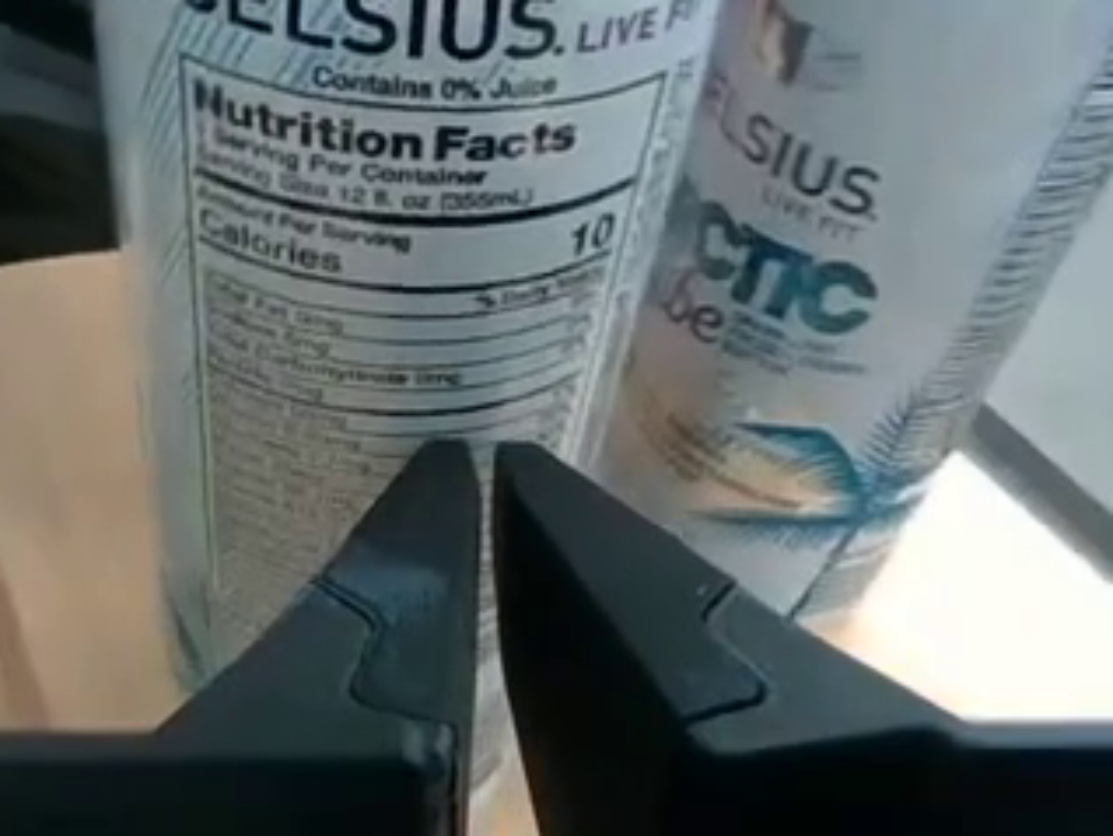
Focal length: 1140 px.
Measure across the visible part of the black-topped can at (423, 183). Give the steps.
True size ≈ 5.1 cm
Edge pixels: (120, 183), (670, 183)
Size in pixels = 670 − 120 = 550 px
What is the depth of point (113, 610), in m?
0.208
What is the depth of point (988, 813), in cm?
3.6
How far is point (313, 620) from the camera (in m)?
0.070
